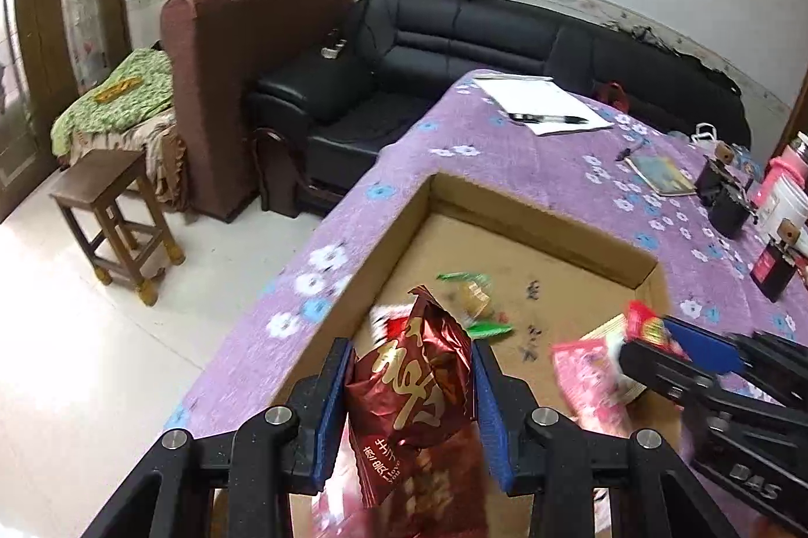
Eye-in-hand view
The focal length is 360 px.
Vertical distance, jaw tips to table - 69 millimetres
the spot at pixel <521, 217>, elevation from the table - 23 millimetres
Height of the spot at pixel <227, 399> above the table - 0 millimetres
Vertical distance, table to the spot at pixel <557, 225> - 29 millimetres
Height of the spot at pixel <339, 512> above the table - 19 millimetres
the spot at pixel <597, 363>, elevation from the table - 17 millimetres
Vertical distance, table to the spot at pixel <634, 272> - 16 millimetres
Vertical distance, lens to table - 187 millimetres
